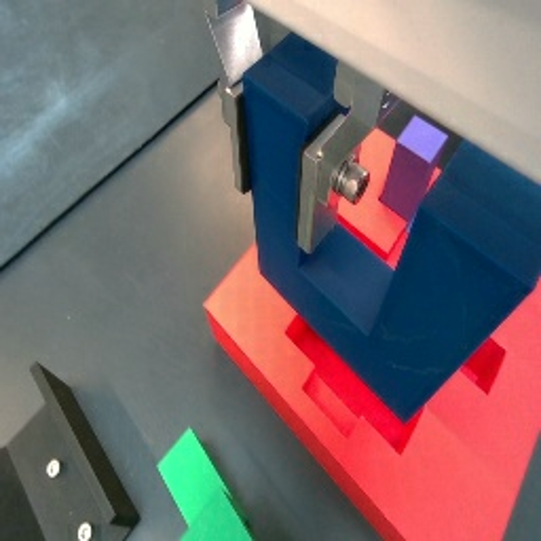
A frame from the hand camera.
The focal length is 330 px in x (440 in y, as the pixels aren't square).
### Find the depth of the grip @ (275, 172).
Approximately 13.7 cm.

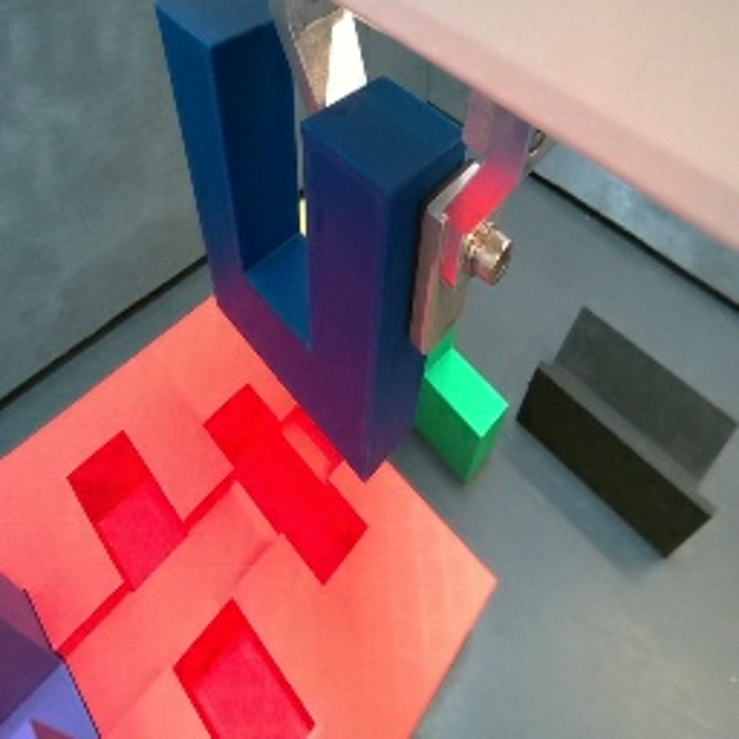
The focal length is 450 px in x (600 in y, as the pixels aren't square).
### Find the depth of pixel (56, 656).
Approximately 20.7 cm.

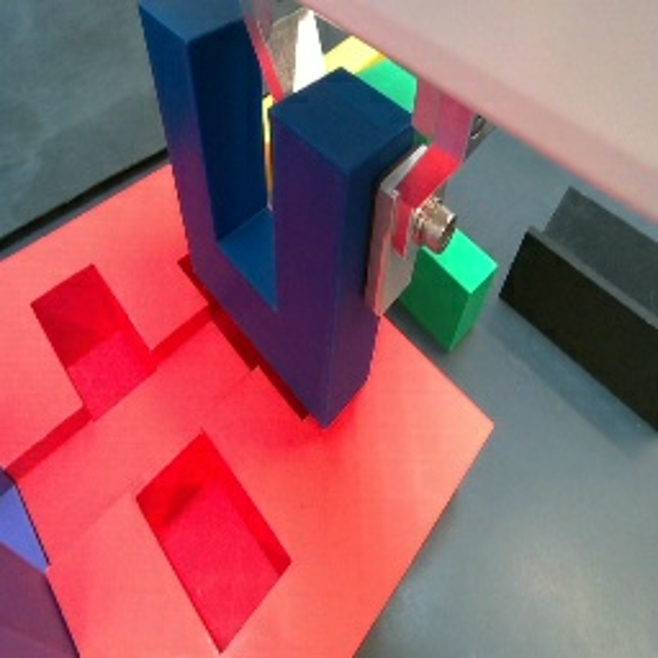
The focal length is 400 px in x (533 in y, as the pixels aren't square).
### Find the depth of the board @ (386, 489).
Approximately 16.9 cm.

